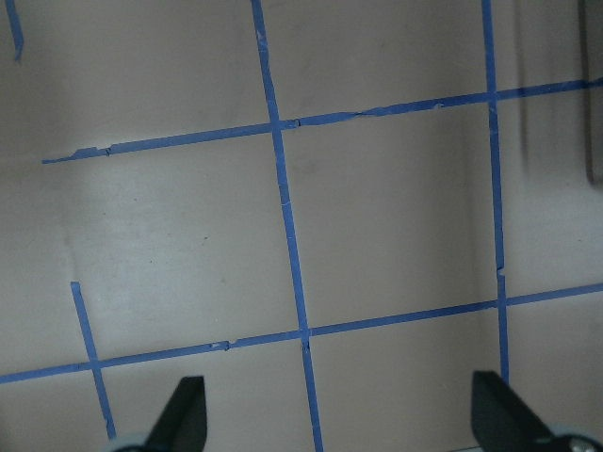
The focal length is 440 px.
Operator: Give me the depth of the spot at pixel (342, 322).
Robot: 51.7 cm
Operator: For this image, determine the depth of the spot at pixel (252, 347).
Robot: 51.6 cm
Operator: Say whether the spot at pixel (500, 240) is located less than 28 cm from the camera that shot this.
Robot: no
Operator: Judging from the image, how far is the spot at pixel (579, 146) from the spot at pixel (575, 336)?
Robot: 23.2 cm
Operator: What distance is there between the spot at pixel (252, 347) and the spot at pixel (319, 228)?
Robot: 16.2 cm
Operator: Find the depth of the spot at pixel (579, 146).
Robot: 49.2 cm
